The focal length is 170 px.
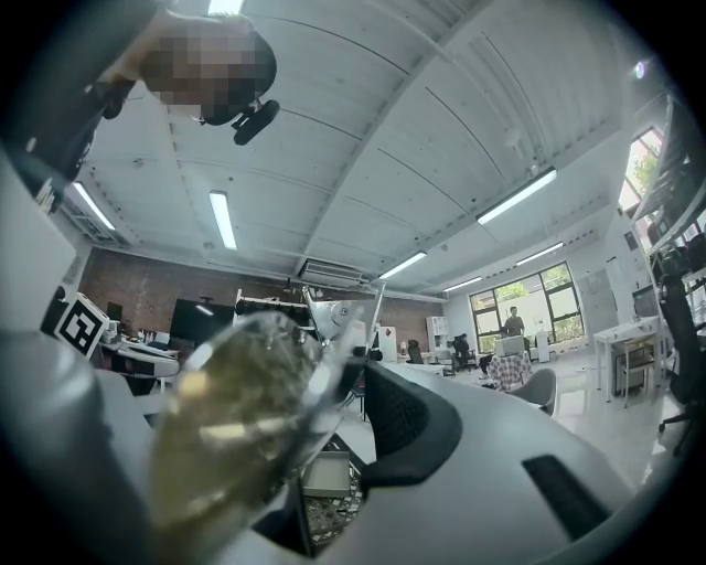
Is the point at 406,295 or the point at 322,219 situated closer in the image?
the point at 322,219

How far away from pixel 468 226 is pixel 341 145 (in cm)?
215.7

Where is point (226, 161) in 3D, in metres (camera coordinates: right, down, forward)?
(-1.380, -1.332, 1.387)

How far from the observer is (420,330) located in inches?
201.60

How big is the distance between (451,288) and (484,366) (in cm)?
237.2

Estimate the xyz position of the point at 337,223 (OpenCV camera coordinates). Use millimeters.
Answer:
(-203, -897, 2553)

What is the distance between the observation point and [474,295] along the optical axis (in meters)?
5.005

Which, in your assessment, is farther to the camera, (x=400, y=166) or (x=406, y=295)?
(x=406, y=295)

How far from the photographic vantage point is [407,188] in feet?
6.236

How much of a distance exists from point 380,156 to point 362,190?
501 mm

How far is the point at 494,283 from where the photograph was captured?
4.381 metres

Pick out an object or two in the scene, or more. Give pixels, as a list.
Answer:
- grey box (331, 472)

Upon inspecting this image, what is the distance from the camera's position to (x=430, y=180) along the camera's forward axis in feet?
5.787

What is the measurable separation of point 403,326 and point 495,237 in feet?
11.202

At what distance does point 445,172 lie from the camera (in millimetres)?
1631

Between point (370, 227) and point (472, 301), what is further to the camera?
point (472, 301)

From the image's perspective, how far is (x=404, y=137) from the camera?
1302 mm

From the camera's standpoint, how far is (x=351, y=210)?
7.492 ft
